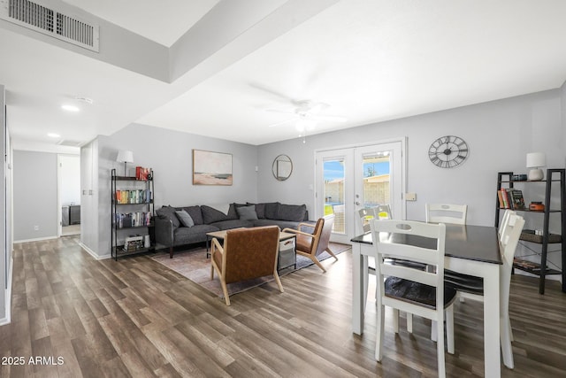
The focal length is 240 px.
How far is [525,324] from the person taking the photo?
85.8 inches

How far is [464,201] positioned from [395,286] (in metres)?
2.93

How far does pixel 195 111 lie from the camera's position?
13.5 feet

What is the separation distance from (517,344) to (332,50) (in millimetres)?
2892

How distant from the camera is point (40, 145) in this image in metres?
5.62

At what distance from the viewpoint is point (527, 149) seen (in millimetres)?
3377

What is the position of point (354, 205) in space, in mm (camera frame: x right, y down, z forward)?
(1517, 358, 5156)

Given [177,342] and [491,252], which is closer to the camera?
[491,252]

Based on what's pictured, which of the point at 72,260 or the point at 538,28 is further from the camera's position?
the point at 72,260

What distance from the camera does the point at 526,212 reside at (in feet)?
11.0

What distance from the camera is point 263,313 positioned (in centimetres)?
242

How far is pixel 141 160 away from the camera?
490 centimetres

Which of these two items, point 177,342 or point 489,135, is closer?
point 177,342

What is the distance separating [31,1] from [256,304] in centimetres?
298

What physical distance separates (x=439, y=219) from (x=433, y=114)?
2068 millimetres

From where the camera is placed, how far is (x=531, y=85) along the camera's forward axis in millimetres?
3082

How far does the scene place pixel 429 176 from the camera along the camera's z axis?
420cm

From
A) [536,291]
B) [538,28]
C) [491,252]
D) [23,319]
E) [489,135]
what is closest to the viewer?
[491,252]

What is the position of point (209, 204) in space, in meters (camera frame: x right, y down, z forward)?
(-1.83, 0.37, 6.00)

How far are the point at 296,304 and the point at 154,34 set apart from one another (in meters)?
2.91

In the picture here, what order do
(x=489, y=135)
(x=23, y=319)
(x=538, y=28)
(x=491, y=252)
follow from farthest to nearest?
(x=489, y=135)
(x=23, y=319)
(x=538, y=28)
(x=491, y=252)

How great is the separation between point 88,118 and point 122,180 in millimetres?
1569

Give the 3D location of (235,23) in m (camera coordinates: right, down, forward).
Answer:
(-0.31, -1.09, 1.59)
